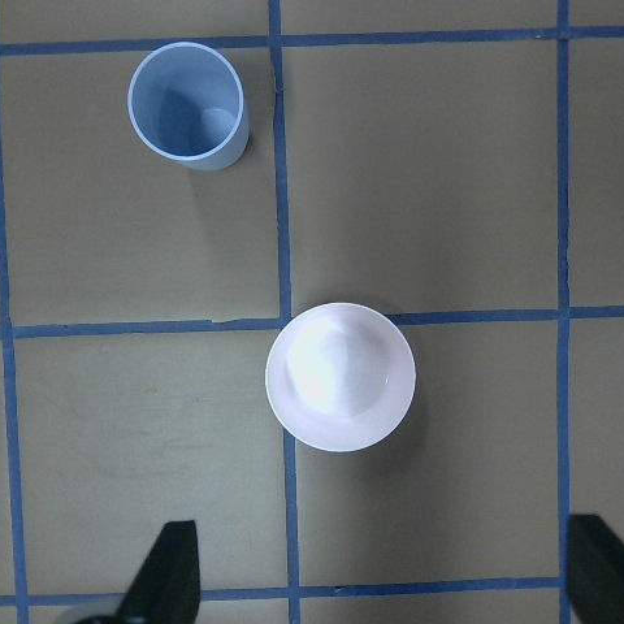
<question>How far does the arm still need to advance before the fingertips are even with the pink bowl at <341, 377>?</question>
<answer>355 millimeters</answer>
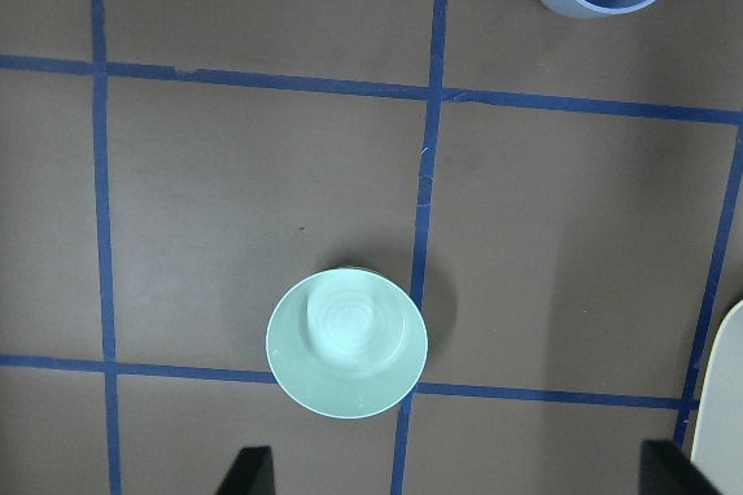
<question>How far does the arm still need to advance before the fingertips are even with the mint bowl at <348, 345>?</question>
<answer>325 millimeters</answer>
